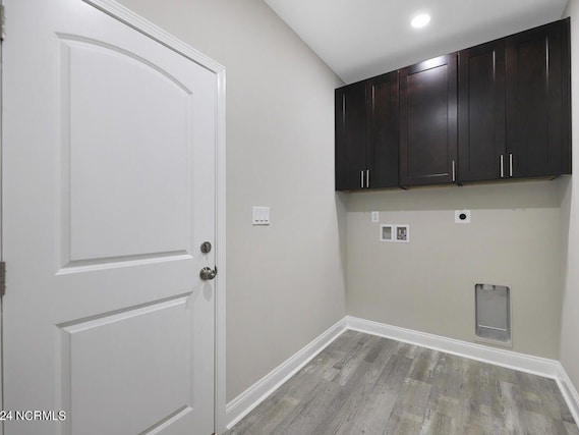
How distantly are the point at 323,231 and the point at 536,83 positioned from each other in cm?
197

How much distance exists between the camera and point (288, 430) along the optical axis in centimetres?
157

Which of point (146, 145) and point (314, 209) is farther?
point (314, 209)

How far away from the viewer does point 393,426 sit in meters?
1.57

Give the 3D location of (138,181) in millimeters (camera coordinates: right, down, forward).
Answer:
(-664, -158, 1218)

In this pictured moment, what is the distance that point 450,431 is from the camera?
1.51m

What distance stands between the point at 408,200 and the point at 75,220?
2.58m

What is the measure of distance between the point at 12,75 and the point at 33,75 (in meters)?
0.05

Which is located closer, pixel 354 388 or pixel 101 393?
pixel 101 393

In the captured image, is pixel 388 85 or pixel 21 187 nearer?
pixel 21 187

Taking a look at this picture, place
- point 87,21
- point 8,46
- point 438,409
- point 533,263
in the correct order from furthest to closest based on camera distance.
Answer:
point 533,263 > point 438,409 > point 87,21 > point 8,46

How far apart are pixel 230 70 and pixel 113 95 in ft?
2.42

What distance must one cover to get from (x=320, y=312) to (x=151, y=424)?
1.59 metres

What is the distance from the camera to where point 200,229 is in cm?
147

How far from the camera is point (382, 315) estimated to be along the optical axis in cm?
280

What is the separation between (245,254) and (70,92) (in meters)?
1.14

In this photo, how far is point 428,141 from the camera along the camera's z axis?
89.1 inches

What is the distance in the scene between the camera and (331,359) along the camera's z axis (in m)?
2.36

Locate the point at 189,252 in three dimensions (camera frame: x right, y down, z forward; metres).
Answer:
(-0.52, 0.18, 1.43)

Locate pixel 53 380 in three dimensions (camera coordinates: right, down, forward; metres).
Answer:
(-0.84, 0.59, 1.00)

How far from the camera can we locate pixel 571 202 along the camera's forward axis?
1.74 m

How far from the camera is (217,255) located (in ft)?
5.09

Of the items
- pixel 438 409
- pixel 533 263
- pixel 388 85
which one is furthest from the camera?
pixel 388 85
